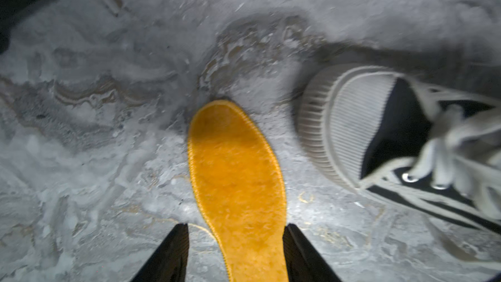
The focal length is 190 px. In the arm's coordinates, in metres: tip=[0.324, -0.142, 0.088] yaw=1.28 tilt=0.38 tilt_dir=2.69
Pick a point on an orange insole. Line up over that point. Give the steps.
Orange insole: at (236, 175)
Spot straight below the gripper: (231, 184)
Gap right in the picture ≈ 0.004 m
Gap up in the picture ≈ 0.007 m
Picture right, in the arm's axes = (cos(yaw), sin(yaw)) = (cos(1.28), sin(1.28)) = (0.287, 0.958)
Picture up, in the arm's axes = (-sin(yaw), cos(yaw)) = (-0.958, 0.287)
Move = gap right · picture right + gap up · picture up = 0.004 · (0.287, 0.958) + 0.007 · (-0.958, 0.287) = (-0.006, 0.006) m
New position = tip + move = (0.324, -0.142) + (-0.006, 0.006) = (0.318, -0.136) m
Length of the move = √((-0.006)² + 0.006²) = 0.008 m
Lined up to begin with (within 0.02 m)? 0.008 < 0.02, so yes
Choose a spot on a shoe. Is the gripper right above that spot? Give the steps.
Shoe: at (402, 138)
Spot straight below the gripper: (231, 184)
Gap right in the picture ≈ 0.114 m
Gap up in the picture ≈ 0.041 m
Picture right, in the arm's axes = (cos(yaw), sin(yaw)) = (cos(1.28), sin(1.28)) = (0.287, 0.958)
Picture up, in the arm's axes = (-sin(yaw), cos(yaw)) = (-0.958, 0.287)
Move = gap right · picture right + gap up · picture up = 0.114 · (0.287, 0.958) + 0.041 · (-0.958, 0.287) = (-0.007, 0.121) m
New position = tip + move = (0.324, -0.142) + (-0.007, 0.121) = (0.317, -0.021) m
Length of the move = √((-0.007)² + 0.121²) = 0.121 m
Lined up (within 0.02 m)? 0.121 ≥ 0.02, so no
